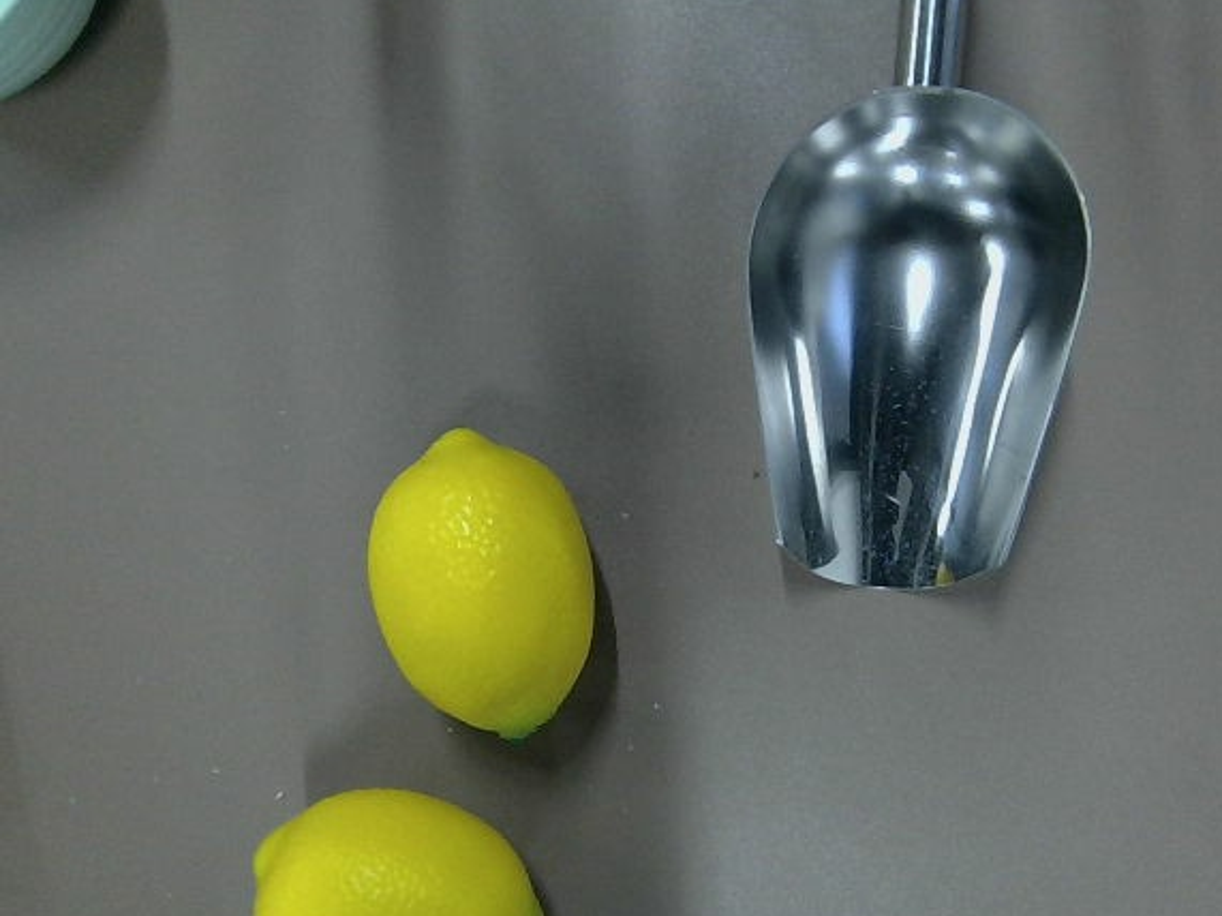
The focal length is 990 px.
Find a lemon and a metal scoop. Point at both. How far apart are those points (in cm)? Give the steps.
Lemon: pixel (478, 555), depth ≈ 27.3 cm
Metal scoop: pixel (921, 234), depth ≈ 28.2 cm
Difference across the image ≈ 15.4 cm
Depth difference = 28.2 - 27.3 = 0.9 cm
Straight-line distance = √(difference across the image² + depth difference²) = √(15.4² + 0.9²) = 15.4 cm
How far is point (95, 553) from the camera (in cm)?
35.1
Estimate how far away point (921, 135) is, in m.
0.278
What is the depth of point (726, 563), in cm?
32.9
